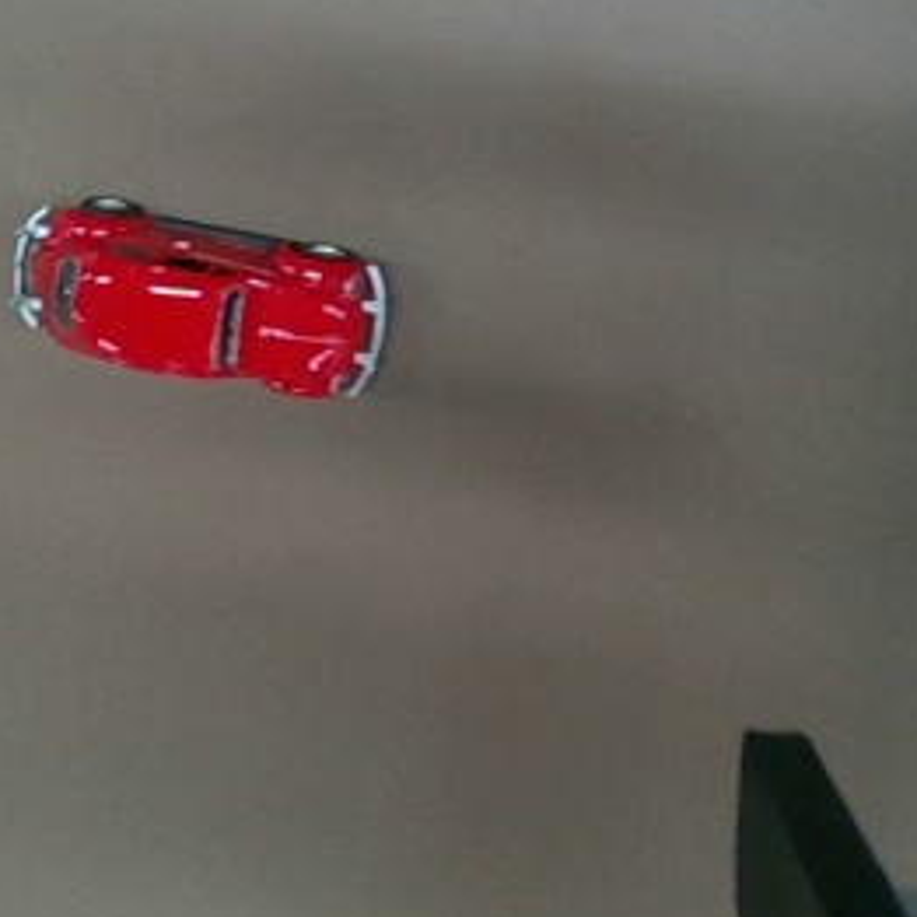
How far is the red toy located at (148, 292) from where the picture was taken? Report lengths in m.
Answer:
Approximately 0.394 metres.
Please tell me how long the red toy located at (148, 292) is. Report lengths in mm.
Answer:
Approximately 117 millimetres.
